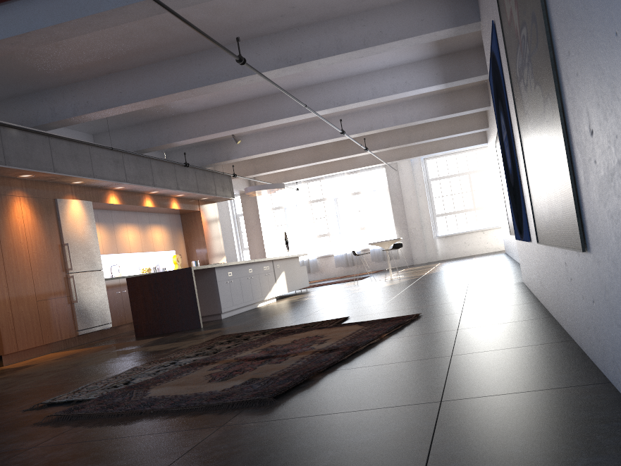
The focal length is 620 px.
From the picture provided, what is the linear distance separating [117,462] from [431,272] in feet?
41.4

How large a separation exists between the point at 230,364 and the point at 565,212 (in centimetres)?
291

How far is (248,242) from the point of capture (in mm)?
21162

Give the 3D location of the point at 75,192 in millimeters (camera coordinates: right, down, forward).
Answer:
(-4052, -688, 11091)

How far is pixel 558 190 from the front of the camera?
3231 mm

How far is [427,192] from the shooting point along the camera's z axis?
22553 mm

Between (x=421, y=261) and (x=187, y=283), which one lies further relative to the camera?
(x=421, y=261)

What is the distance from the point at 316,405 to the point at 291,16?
6.38 meters

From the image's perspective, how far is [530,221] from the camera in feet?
18.0

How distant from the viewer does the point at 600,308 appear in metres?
2.62

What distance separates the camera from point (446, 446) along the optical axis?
2205mm

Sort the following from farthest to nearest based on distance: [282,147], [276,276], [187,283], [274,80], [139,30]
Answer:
[282,147], [276,276], [274,80], [187,283], [139,30]

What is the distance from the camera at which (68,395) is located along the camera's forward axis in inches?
194

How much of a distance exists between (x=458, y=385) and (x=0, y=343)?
774 cm

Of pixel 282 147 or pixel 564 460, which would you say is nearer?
pixel 564 460

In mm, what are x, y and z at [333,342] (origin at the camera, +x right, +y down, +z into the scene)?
(199, 927, 5267)

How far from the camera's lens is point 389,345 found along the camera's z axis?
15.6 ft

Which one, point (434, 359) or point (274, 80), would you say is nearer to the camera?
point (434, 359)

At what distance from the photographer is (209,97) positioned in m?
11.5

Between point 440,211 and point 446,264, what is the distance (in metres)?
5.08

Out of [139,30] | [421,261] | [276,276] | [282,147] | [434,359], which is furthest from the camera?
[421,261]

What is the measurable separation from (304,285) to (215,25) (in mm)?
8633

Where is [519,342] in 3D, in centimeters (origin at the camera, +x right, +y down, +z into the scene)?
(136, 71, 395)
